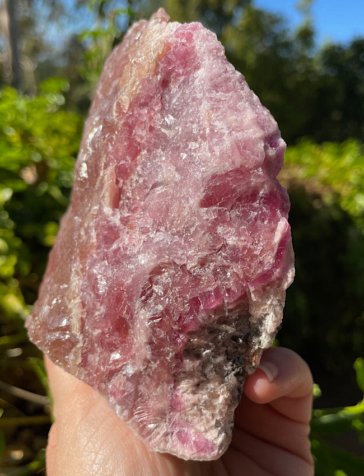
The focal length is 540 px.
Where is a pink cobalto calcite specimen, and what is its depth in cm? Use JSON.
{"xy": [171, 241], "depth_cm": 15.6}
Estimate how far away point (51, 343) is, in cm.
17.0
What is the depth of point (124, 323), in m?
0.162
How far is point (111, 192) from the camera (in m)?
0.165
